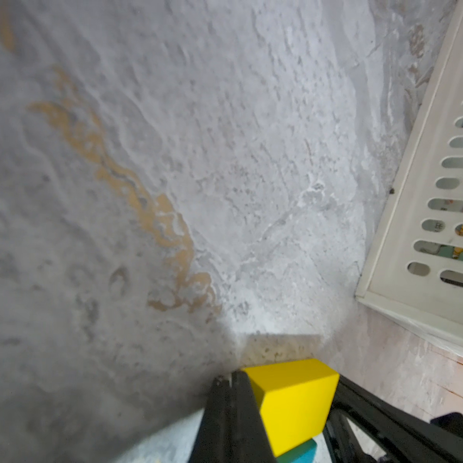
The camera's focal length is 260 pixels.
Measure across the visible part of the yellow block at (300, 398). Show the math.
Physical span ≈ 3.5 cm
Edges: (287, 362), (313, 435)
Span in pixels = √((313 - 287)² + (435 - 362)²) = 77 px
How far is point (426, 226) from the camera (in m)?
0.149
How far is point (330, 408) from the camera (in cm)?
13.4
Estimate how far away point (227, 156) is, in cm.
8.1
